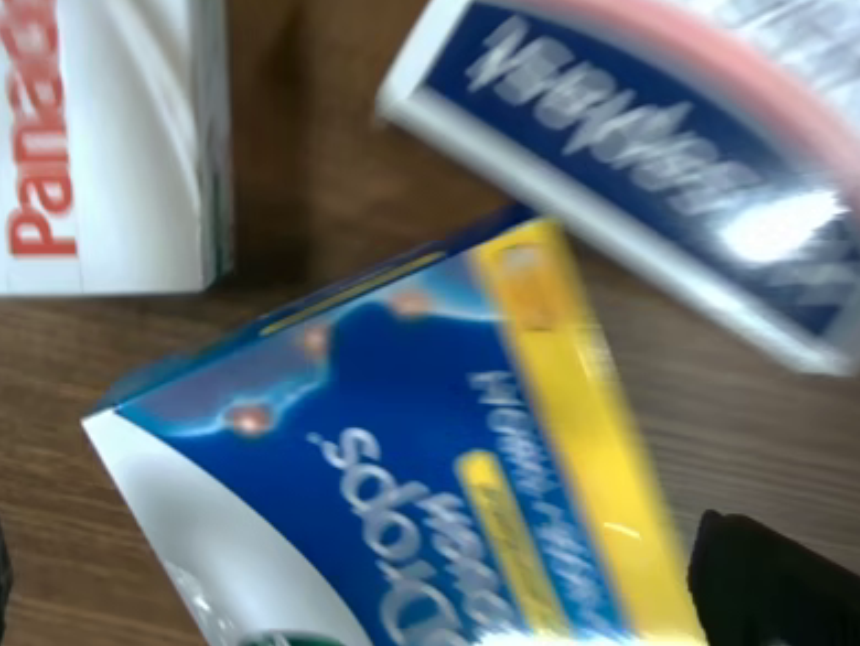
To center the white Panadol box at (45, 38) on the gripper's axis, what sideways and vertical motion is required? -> left: 50 millimetres, up: 60 millimetres
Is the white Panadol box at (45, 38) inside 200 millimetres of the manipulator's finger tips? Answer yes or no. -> yes
